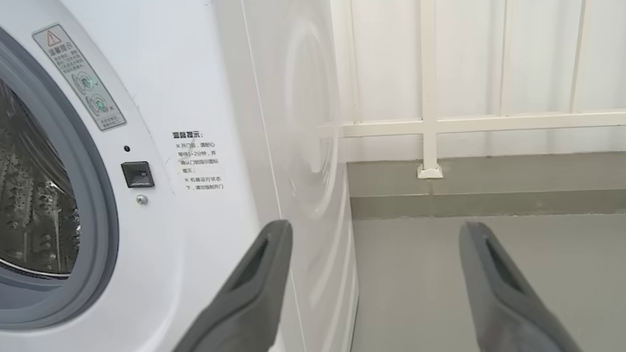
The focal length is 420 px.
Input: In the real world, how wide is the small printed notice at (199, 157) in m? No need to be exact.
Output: 0.03
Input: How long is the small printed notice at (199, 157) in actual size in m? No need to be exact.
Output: 0.05
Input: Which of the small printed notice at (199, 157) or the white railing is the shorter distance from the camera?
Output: small printed notice
